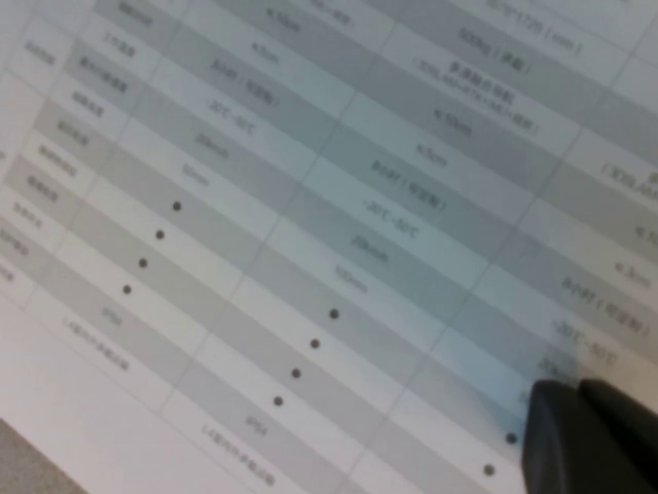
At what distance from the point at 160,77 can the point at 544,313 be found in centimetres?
9.9

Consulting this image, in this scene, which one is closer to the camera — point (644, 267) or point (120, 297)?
point (644, 267)

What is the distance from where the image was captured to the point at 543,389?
112 millimetres

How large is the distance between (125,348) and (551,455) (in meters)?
0.096

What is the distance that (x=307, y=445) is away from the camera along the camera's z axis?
0.446 ft

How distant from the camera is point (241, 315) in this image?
0.139 meters

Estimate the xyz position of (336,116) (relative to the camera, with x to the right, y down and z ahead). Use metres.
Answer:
(0.002, -0.031, 0.134)

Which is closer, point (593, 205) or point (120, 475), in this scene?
point (593, 205)

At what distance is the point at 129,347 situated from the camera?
14.7 cm

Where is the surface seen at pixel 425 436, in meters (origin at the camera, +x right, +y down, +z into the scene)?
(0.020, 0.036, 0.129)

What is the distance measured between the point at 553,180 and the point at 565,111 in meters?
0.014

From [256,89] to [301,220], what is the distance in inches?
1.22

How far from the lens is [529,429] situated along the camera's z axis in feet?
0.385

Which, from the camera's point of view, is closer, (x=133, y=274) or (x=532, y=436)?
(x=532, y=436)

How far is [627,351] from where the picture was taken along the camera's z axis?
12.0cm

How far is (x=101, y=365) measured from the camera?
0.150 metres

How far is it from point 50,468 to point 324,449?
77 mm

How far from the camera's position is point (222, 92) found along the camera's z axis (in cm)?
14.0

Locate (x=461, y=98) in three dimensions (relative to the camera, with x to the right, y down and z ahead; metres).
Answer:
(0.027, -0.033, 0.128)

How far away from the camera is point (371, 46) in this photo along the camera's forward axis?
0.133 m

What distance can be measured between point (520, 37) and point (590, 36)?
1.3 centimetres
